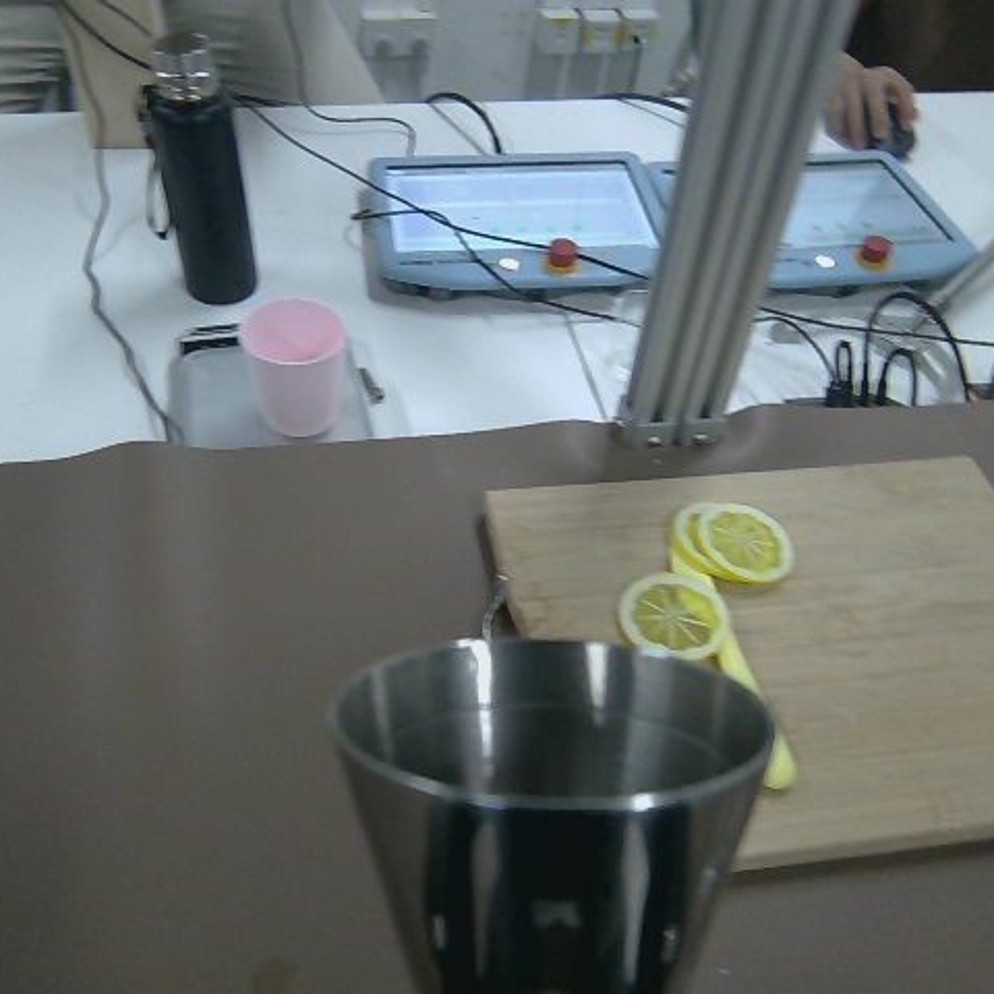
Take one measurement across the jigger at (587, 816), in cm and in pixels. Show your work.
Actual size ≈ 9.3 cm
Endpoints: (361, 816), (746, 816)
Size in the image = 746 - 361 = 385 px
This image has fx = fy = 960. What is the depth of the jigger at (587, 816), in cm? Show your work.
Distance from the camera = focal length × actual size / size in the image = 960 × 9.3 / 385 = 23.2 cm
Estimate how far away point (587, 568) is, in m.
0.555
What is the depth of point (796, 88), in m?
0.473
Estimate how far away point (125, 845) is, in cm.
45.1
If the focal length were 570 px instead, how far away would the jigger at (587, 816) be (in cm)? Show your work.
Distance from the camera = focal length × actual size / size in the image = 570 × 9.3 / 385 = 13.8 cm
